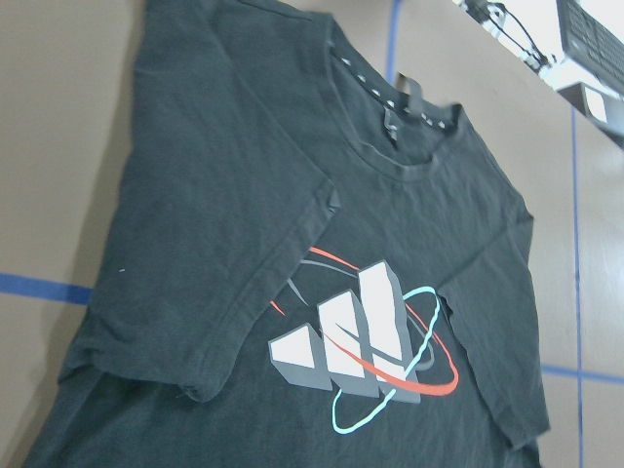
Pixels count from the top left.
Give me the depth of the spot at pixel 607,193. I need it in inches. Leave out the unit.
29.6
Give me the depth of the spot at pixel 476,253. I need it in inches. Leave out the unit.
19.2
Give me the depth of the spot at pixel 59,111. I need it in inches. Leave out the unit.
10.0
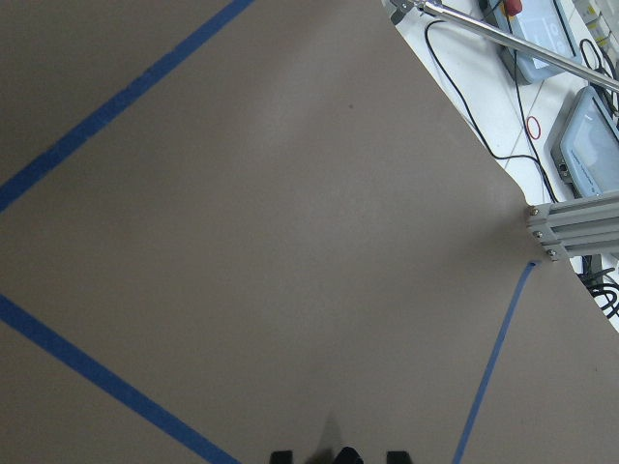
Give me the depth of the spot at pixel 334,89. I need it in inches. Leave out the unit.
13.5
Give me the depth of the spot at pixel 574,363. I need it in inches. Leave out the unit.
18.4
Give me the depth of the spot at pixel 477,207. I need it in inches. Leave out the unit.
16.3
